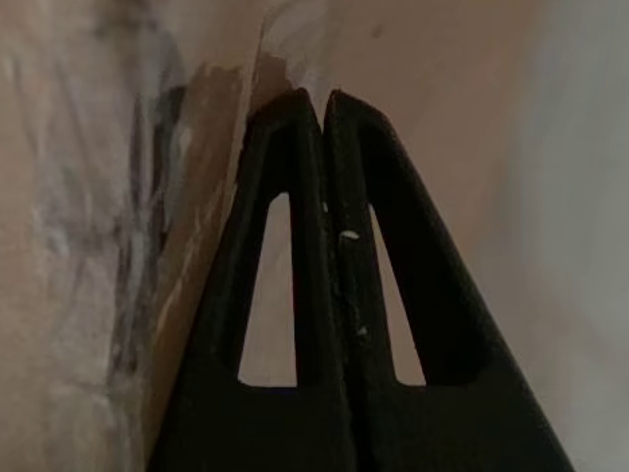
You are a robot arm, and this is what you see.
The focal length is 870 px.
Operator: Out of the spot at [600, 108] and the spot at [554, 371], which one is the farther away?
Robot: The spot at [554, 371].
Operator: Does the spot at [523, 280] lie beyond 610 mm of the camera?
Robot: No.
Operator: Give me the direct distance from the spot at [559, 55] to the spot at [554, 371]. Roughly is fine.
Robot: About 126 mm.
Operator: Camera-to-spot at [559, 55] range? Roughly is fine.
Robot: About 226 mm.
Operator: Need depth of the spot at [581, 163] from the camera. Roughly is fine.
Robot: About 249 mm.
